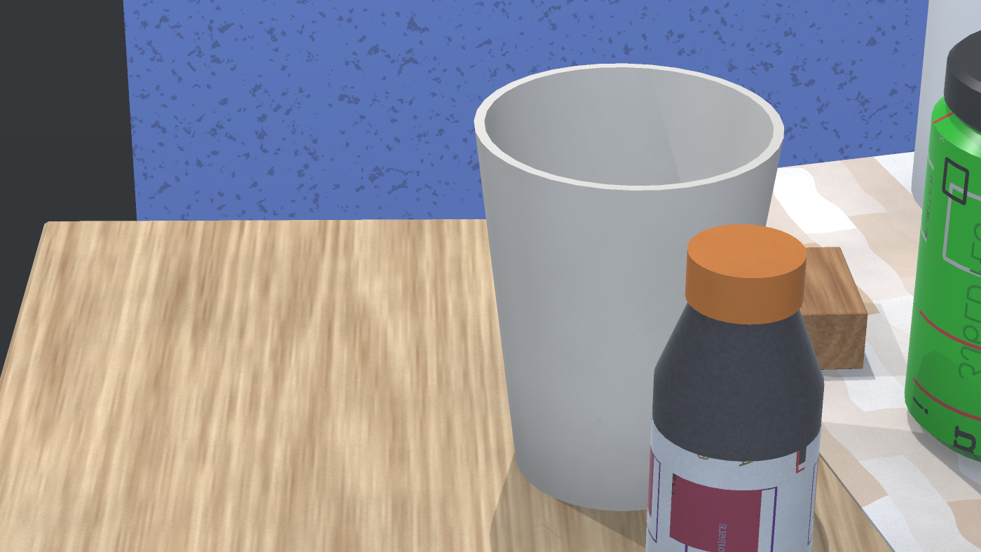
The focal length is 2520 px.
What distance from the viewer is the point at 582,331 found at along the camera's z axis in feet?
2.337

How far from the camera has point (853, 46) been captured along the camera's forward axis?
4.198ft

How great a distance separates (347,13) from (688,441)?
659 mm

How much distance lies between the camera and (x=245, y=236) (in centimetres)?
90.5

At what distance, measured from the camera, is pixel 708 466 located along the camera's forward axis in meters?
0.639

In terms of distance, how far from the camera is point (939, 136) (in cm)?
74.0

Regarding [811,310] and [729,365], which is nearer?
[729,365]

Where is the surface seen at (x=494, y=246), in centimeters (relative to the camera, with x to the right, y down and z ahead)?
(0.1, -0.8, 72.6)

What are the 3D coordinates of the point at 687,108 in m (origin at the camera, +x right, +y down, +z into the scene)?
(0.059, -0.051, 0.758)

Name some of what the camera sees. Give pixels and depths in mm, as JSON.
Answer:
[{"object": "bottle", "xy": [736, 402], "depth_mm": 630}]

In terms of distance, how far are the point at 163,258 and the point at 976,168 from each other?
304mm

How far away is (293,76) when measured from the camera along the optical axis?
4.193 feet

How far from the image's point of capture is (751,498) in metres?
0.641

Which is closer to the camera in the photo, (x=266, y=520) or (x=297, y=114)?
(x=266, y=520)

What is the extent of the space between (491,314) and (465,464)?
96 millimetres

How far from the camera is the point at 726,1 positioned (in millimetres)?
1266
